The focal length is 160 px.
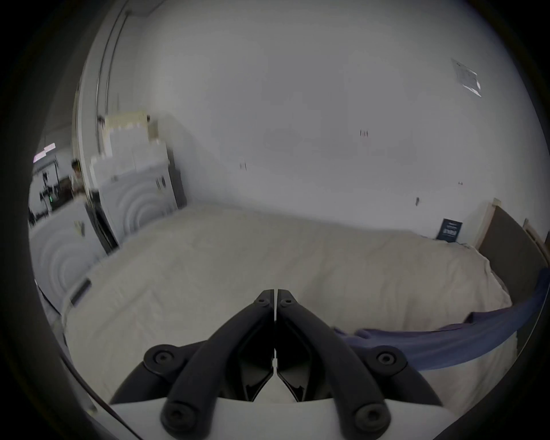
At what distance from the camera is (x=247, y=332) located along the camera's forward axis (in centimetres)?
6.3

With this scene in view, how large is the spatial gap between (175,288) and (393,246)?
33.99 inches

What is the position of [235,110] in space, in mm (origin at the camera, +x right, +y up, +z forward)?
(-228, 620, 762)

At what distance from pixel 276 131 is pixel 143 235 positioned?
914 millimetres

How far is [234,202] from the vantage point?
41.87 inches

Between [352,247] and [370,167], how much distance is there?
39.1 cm

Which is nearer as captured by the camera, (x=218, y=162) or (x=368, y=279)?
(x=368, y=279)

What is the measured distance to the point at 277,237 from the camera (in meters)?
0.692

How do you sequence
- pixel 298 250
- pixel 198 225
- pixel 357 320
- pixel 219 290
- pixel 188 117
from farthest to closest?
pixel 188 117 → pixel 198 225 → pixel 298 250 → pixel 219 290 → pixel 357 320

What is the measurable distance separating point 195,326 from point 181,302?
9.9 cm

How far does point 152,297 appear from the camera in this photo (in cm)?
38.6

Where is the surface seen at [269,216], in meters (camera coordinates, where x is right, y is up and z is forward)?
(-0.032, 0.020, 0.873)

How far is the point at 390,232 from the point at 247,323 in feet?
2.837

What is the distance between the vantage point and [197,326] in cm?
33.0

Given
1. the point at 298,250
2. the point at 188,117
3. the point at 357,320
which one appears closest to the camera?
the point at 357,320

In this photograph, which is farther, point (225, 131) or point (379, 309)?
point (225, 131)

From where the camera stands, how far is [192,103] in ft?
2.686

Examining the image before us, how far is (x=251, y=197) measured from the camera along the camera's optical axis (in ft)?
3.251

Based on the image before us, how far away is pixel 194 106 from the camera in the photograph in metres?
0.825

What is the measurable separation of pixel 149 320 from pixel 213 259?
0.318 meters

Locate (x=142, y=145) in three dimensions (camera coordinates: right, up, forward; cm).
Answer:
(-90.4, 50.9, 78.3)

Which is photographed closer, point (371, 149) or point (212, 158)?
point (371, 149)

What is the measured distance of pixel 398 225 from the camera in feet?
2.342
